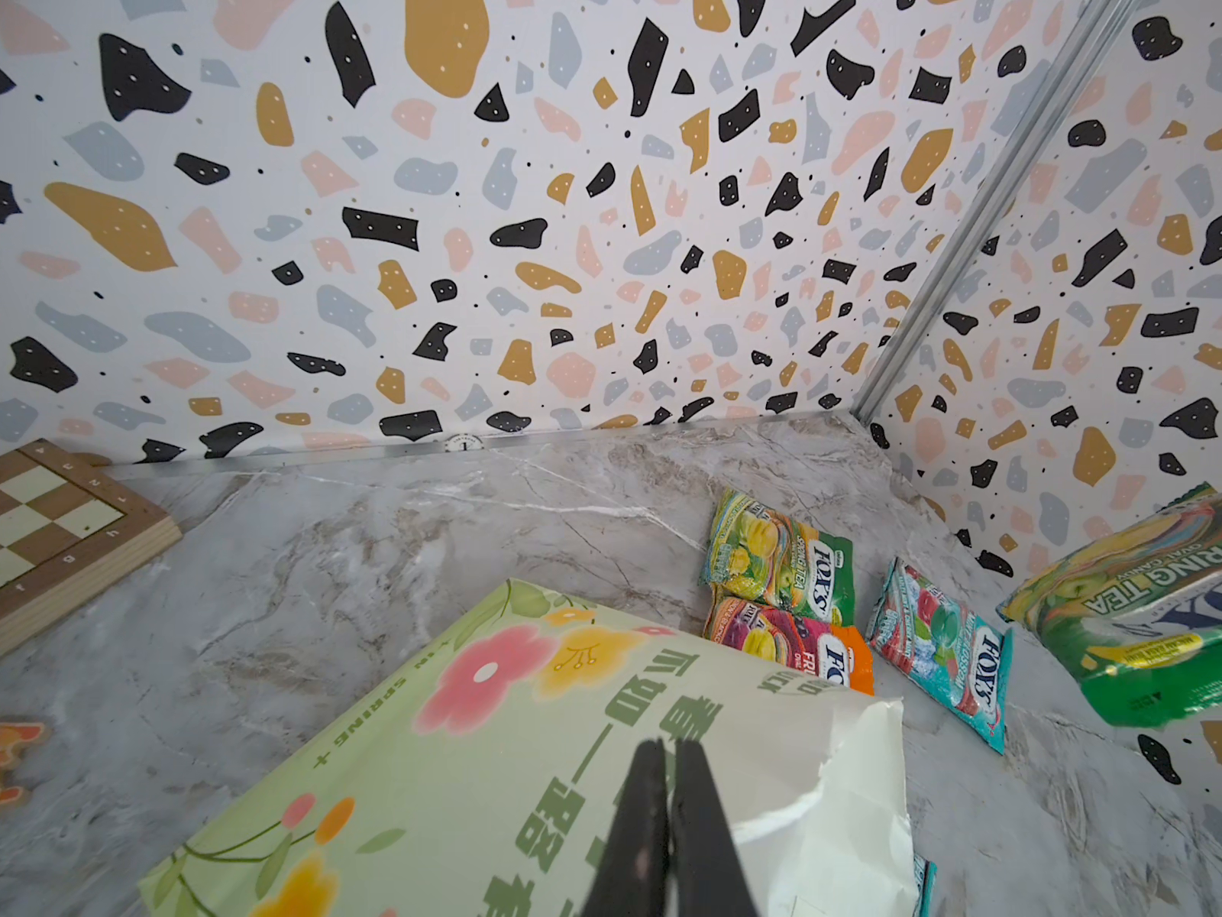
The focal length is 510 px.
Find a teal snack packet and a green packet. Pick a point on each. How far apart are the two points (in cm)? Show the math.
Teal snack packet: at (928, 635), depth ~ 50.7 cm
Green packet: at (775, 562), depth ~ 51.2 cm
Offset in the image plane ~ 16.5 cm
Depth offset = 51.2 - 50.7 = 0.5 cm
Distance = sqrt(offset in the image plane**2 + depth offset**2) = sqrt(16.5**2 + 0.5**2) = 16.5 cm
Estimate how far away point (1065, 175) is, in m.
0.583
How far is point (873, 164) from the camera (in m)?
0.549
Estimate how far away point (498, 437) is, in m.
0.577
